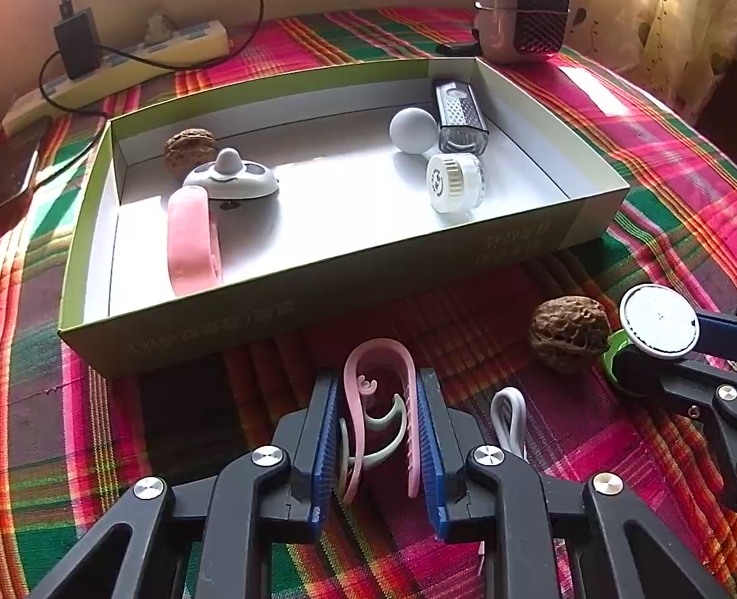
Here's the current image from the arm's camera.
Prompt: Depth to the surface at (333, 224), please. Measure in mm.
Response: Roughly 174 mm from the viewpoint.

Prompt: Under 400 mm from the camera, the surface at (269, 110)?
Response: yes

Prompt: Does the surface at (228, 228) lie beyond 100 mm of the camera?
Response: yes

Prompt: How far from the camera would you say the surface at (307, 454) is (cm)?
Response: Somewhere near 8.1 cm.

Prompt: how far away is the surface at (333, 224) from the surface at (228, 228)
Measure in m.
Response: Approximately 0.049 m.

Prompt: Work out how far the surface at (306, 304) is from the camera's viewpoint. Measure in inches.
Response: Looks like 5.2 in.

